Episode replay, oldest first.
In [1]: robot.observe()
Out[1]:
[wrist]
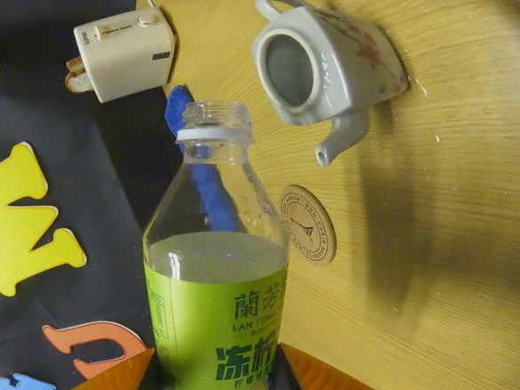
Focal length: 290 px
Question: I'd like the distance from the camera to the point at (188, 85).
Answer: Approx. 456 mm.

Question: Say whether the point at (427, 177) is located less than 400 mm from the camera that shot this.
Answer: Yes.

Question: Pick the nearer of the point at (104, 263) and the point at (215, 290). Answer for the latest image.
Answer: The point at (215, 290).

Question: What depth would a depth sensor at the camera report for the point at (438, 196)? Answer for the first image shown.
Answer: Approx. 168 mm.

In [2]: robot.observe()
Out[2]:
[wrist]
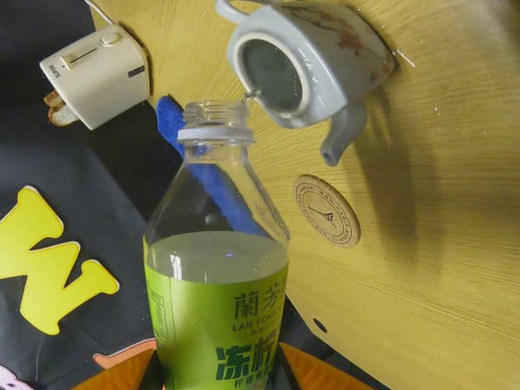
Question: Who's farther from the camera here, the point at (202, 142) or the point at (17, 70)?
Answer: The point at (17, 70).

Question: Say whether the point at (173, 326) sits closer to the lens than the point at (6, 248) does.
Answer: Yes.

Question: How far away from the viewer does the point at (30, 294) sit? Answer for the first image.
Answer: Approx. 446 mm.

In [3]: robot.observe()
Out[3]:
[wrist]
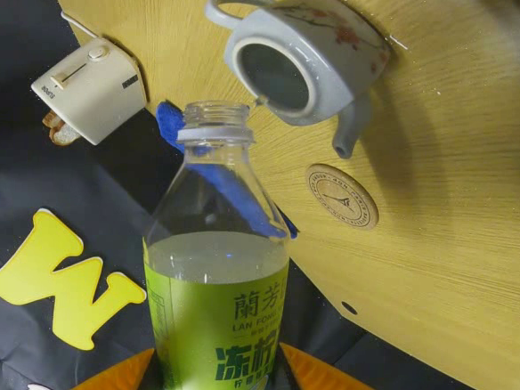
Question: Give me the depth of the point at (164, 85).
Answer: Approx. 398 mm.

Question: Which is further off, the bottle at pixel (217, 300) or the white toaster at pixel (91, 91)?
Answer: The white toaster.

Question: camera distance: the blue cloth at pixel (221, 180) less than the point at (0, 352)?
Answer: Yes.

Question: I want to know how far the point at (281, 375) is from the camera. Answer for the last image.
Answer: Approx. 102 mm.

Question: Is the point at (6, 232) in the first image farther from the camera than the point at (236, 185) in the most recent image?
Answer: Yes.

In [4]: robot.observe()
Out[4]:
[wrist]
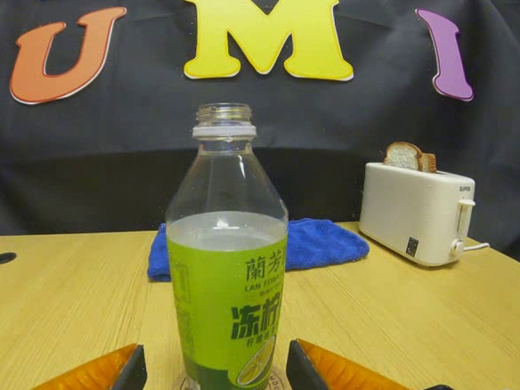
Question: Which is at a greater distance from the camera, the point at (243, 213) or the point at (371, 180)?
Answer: The point at (371, 180).

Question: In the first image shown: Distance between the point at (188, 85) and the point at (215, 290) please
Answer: Approx. 462 mm.

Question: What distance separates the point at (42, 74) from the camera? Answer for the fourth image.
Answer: Approx. 436 mm.

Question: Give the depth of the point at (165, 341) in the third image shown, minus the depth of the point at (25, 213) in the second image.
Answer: -343 mm.

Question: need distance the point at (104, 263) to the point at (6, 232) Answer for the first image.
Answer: Approx. 241 mm.

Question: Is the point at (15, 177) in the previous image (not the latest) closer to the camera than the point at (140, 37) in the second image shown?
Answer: No.

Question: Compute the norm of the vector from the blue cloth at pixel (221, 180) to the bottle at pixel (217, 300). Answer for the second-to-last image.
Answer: Approx. 47 mm.

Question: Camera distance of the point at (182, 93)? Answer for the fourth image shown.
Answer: Approx. 489 mm.

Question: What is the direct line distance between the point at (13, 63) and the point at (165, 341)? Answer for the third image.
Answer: Approx. 771 mm.

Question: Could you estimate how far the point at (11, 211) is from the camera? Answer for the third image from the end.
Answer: Approx. 423 mm.

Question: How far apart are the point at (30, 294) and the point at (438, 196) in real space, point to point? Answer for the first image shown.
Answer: Approx. 732 mm.

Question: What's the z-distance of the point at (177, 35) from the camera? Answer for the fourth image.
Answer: Approx. 471 mm.

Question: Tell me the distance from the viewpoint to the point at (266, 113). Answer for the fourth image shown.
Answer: Approx. 520 mm.

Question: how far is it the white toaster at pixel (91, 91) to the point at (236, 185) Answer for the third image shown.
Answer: Approx. 341 mm.

